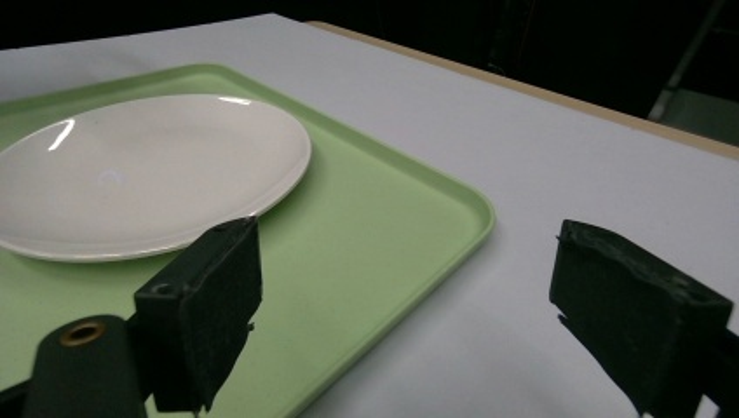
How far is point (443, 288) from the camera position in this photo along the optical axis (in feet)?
0.693

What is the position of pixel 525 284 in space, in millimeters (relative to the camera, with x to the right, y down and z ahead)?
(89, 43, 215)

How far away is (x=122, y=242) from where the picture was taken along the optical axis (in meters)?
0.215

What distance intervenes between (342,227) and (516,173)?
0.154m

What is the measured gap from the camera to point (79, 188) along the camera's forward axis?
0.259m

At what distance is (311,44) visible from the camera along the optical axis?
53.8cm

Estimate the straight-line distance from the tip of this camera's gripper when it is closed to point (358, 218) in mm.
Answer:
134

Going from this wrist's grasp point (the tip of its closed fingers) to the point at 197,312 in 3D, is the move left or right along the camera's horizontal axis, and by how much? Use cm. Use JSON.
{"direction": "left", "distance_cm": 3.9}

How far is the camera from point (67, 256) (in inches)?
7.61

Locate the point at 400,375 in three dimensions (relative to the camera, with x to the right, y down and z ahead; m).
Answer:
(0.014, 0.076, 0.172)

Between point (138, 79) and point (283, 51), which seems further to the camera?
point (283, 51)

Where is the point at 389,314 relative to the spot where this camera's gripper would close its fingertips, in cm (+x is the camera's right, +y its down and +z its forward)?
(0.2, 4.7, 7.9)

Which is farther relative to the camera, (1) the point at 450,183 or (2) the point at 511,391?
(1) the point at 450,183

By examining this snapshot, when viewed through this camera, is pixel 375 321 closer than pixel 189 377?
No

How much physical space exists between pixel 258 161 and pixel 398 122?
0.458ft

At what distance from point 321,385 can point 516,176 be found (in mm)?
221

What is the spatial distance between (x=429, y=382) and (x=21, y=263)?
0.746 ft

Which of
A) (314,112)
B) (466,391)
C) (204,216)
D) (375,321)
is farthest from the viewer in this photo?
(314,112)

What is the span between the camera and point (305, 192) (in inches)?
10.41

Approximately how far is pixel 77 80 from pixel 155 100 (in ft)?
0.538

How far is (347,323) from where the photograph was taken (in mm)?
186

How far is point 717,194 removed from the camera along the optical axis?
11.33 inches

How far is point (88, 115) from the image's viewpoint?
0.309 meters

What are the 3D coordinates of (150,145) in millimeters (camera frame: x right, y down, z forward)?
(-176, -51, 304)

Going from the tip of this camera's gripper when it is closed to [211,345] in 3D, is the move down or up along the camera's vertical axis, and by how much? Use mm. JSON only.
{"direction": "down", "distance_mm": 19}

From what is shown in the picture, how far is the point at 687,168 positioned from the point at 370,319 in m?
0.310

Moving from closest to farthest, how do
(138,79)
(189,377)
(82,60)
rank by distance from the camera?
(189,377) < (138,79) < (82,60)
